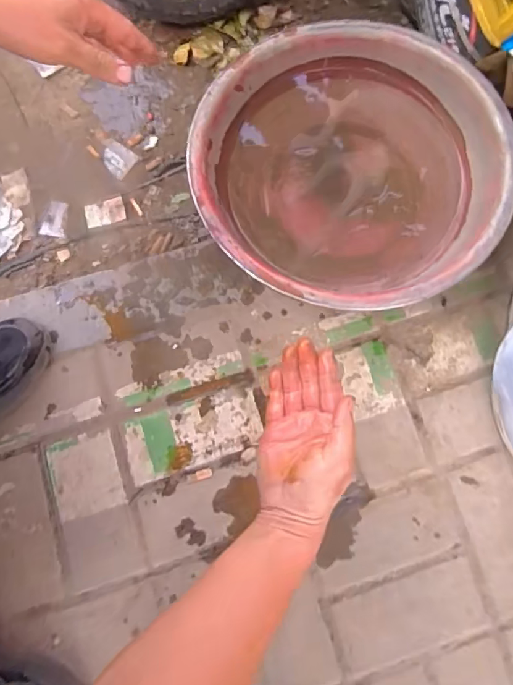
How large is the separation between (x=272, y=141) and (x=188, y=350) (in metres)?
0.33

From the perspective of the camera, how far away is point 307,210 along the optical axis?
0.65 metres

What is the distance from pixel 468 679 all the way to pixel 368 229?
22.84 inches

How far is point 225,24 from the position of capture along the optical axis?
0.68 meters

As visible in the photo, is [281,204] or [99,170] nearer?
[281,204]

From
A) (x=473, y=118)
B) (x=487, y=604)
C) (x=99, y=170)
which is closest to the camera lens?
(x=473, y=118)

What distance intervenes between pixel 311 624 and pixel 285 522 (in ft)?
1.02

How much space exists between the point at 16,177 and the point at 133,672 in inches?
26.70

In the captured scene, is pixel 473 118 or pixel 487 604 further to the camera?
pixel 487 604

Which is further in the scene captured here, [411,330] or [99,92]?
[99,92]

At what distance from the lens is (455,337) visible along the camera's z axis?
2.096ft

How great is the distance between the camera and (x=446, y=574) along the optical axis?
2.046 ft

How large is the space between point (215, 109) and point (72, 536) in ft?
1.92

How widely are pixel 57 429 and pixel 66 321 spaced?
146mm

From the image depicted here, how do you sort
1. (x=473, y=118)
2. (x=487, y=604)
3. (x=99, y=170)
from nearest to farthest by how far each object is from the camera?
(x=473, y=118)
(x=487, y=604)
(x=99, y=170)

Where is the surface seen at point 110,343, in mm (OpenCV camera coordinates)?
(-200, -11, 663)

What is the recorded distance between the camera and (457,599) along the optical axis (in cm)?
61.9

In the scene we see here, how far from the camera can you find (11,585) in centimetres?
64.7

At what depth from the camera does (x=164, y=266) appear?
26.38 inches

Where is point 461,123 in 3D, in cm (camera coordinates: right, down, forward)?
(28.8, -31.0, 57.9)

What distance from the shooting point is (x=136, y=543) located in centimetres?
64.5

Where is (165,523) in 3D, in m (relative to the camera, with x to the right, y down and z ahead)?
(-0.113, 0.223, 0.645)

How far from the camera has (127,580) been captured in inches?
25.19
